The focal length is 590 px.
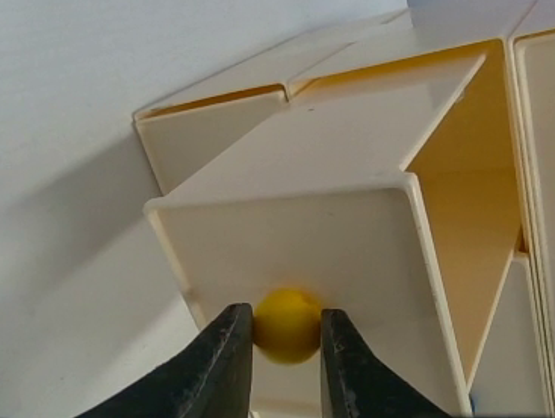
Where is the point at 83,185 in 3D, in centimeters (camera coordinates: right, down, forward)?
(-7.7, -0.9, 24.1)

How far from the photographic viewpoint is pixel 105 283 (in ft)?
0.80

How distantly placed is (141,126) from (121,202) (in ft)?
0.12

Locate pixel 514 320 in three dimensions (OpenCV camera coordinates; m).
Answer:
(0.097, 0.045, 0.233)

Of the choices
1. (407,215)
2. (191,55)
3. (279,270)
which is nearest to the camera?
(407,215)

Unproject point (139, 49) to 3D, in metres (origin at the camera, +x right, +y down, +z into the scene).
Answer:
(-0.061, -0.071, 0.274)

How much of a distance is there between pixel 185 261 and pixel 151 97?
0.14 meters

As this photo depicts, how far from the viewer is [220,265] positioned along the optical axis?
0.505 feet

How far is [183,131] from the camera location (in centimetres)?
26.1

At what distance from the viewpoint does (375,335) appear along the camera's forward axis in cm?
14.4

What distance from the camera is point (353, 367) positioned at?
0.10 m

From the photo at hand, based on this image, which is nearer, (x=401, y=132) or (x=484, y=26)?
(x=401, y=132)

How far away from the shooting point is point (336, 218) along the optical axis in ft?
0.44

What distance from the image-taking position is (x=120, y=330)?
250 mm

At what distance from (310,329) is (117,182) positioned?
0.464ft

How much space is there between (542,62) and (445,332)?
0.10 metres

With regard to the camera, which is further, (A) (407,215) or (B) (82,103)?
(B) (82,103)

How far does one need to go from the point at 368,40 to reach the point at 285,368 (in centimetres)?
17.3

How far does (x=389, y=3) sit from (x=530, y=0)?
317 millimetres

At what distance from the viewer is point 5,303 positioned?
0.680 feet

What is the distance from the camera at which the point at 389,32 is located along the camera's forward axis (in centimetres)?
28.5

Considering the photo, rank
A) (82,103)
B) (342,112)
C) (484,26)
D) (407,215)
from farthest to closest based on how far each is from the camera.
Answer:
(82,103) > (484,26) > (342,112) > (407,215)

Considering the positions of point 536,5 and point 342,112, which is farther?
point 536,5
